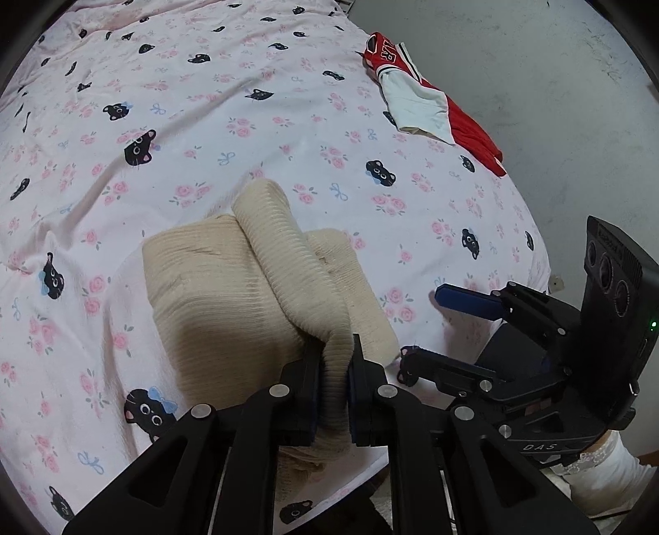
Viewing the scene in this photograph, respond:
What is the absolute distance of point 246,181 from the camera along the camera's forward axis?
6.51 inches

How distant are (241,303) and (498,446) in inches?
4.21

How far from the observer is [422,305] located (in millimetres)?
193

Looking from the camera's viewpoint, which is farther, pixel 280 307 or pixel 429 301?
pixel 429 301

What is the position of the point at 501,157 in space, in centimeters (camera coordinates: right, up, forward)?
(34.2, 24.3, 37.8)

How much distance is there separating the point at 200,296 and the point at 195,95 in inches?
9.00

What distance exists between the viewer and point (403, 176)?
0.790 ft

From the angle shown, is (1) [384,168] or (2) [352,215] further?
(1) [384,168]

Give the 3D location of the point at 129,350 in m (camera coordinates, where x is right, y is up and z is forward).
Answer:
(-0.109, -0.039, 0.102)

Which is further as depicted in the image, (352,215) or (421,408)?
(352,215)

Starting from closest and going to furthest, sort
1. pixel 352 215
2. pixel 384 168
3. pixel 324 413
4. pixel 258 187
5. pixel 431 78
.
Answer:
pixel 324 413
pixel 258 187
pixel 352 215
pixel 384 168
pixel 431 78

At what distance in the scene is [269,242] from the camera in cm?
11.1

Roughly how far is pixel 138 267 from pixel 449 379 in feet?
0.617

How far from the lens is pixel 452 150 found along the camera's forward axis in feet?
0.987

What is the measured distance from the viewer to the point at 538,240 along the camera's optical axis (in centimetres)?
31.9

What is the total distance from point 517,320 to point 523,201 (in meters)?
0.326

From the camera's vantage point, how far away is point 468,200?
0.863 feet

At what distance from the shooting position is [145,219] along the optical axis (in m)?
0.129

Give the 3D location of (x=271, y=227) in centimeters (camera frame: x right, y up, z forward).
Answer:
(-2.7, 2.3, 11.2)

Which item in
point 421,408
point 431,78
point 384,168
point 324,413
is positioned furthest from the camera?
point 431,78

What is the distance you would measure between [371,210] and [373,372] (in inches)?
5.86

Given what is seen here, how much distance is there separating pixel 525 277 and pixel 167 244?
402 millimetres

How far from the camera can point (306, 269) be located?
110mm
